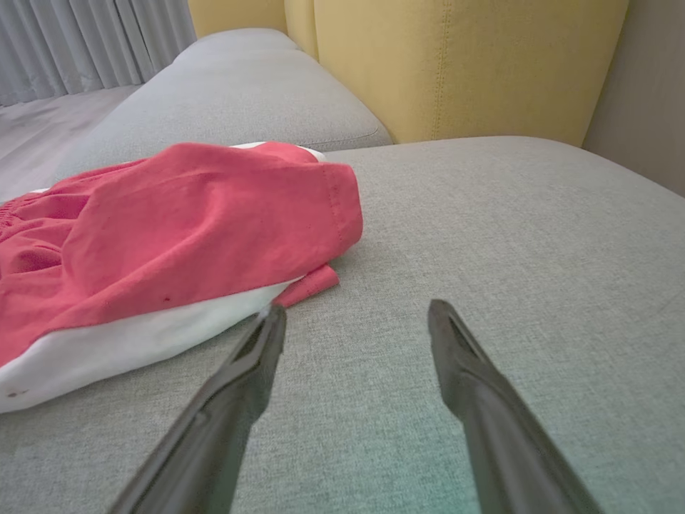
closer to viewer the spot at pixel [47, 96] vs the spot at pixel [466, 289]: the spot at pixel [466, 289]
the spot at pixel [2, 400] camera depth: 5.6 inches
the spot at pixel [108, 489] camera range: 4.9 inches
